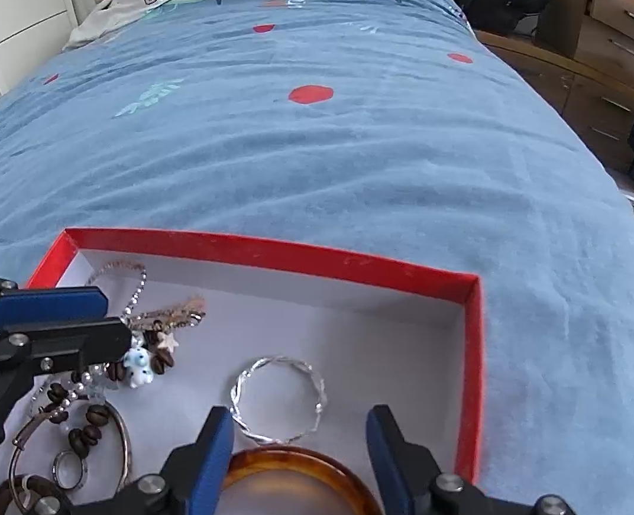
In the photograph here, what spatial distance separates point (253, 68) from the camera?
1.336ft

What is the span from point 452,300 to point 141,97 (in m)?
0.425

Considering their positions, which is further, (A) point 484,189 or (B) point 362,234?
(A) point 484,189

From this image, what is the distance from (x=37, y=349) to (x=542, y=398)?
0.634 ft

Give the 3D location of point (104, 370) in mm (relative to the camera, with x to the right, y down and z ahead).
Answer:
(-96, 48, 138)

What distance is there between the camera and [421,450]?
83mm

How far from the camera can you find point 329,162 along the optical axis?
9.41 inches

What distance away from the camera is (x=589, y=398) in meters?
0.120

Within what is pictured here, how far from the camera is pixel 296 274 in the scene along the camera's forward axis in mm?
148

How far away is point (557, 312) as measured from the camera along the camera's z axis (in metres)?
0.152

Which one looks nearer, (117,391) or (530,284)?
(117,391)

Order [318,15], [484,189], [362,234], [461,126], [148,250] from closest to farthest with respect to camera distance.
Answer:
[148,250] → [362,234] → [484,189] → [461,126] → [318,15]

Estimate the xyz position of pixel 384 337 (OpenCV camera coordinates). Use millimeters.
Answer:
(28, 33, 147)

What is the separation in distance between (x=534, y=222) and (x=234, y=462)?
0.682 feet

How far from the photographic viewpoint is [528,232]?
189 millimetres

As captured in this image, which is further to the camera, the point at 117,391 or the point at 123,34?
the point at 123,34

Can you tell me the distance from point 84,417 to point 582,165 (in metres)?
0.421

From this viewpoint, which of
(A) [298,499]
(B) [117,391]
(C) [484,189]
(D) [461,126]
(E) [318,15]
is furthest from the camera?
(E) [318,15]

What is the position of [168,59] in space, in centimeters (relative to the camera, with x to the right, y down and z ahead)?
(-23.2, -33.5, 49.6)

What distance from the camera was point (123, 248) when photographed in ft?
0.537

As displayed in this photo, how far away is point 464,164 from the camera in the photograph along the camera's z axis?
236 mm

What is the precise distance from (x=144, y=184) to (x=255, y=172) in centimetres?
8.5

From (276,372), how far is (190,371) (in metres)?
0.038
